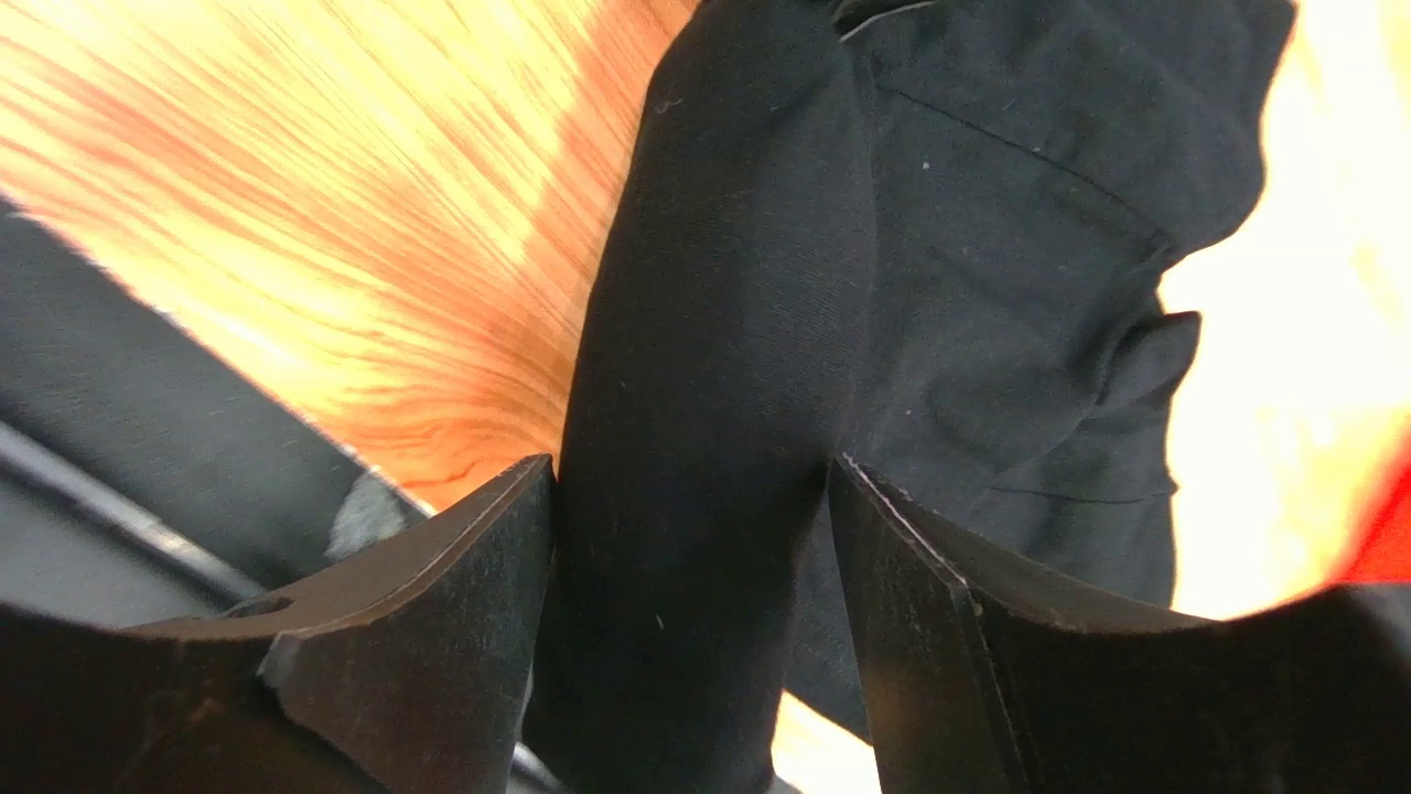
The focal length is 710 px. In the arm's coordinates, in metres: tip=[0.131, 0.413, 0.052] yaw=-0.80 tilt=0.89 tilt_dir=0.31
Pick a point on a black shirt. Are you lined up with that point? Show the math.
Black shirt: at (721, 414)
Spot straight below the gripper: (693, 476)
Error right in the image ~ 0.000 m
Error up in the image ~ 0.014 m
Image right, in the arm's axes = (cos(yaw), sin(yaw)) = (cos(-0.80), sin(-0.80)) = (0.697, -0.717)
Image up, in the arm's axes = (-sin(yaw), cos(yaw)) = (0.717, 0.697)
Move = error right * image right + error up * image up = 0.000 * (0.697, -0.717) + 0.014 * (0.717, 0.697) = (0.010, 0.010) m
New position = tip + move = (0.131, 0.413) + (0.010, 0.010) = (0.141, 0.423) m
Distance to move = sqrt(0.010**2 + 0.010**2) = 0.014 m
Lined up (within 0.02 m)? 0.014 < 0.02, so yes
